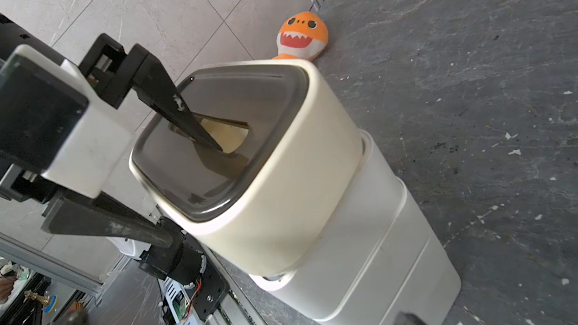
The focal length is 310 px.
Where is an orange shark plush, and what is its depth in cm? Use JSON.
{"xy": [303, 37], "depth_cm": 72.2}
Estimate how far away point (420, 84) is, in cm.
51.6
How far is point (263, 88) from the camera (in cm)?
19.8
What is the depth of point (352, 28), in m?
0.742
